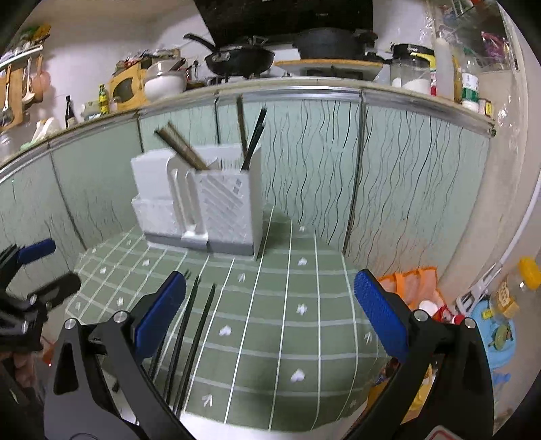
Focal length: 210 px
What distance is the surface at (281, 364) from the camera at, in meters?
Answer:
0.199 meters
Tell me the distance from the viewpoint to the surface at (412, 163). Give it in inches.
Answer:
17.8 inches
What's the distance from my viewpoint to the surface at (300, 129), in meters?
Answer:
0.545 meters
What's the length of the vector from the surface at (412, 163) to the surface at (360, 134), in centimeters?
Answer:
16.6 centimeters
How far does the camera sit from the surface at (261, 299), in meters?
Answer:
0.286 meters
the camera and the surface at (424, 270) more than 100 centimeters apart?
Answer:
No
